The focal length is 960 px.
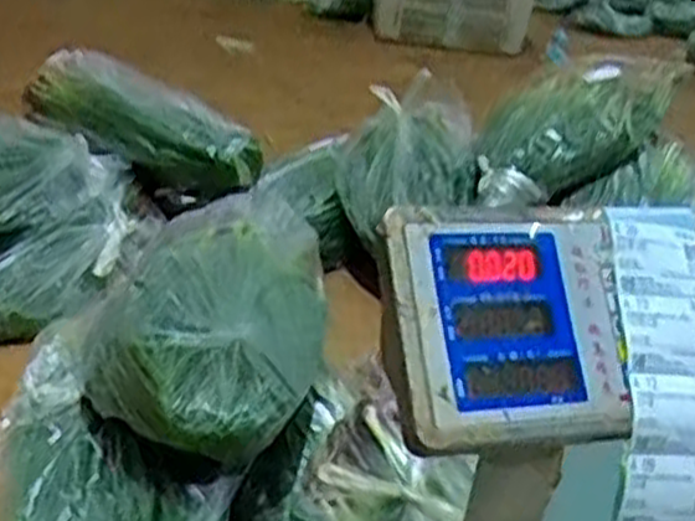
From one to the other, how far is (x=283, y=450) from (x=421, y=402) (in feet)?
1.690

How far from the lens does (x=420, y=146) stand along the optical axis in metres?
1.788

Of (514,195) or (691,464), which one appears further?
(514,195)

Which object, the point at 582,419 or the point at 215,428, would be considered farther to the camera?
the point at 215,428

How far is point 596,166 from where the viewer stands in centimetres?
164.8

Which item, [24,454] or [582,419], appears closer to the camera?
[582,419]

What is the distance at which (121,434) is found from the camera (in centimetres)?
96.8

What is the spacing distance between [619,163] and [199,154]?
730 mm

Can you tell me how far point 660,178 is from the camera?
1.657 m

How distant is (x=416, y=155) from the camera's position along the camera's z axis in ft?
5.793

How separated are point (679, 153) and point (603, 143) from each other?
0.159m

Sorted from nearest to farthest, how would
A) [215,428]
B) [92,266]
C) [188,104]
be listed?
[215,428] → [92,266] → [188,104]

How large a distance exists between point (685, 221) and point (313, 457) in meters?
0.521

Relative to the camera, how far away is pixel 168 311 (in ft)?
3.071

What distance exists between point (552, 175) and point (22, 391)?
97.9 cm

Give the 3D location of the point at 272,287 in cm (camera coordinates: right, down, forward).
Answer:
(-8.5, 3.0, 108.8)

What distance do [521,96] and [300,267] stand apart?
36.01 inches

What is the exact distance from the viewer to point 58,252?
1.508 metres

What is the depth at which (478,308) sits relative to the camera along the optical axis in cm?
58.6

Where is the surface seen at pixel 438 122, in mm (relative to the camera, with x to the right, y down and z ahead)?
(177, -268, 1854)

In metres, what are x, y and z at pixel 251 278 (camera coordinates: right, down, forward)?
(-0.108, 0.020, 1.078)

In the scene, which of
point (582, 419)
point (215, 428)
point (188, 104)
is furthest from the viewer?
point (188, 104)

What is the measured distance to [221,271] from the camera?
1068 millimetres
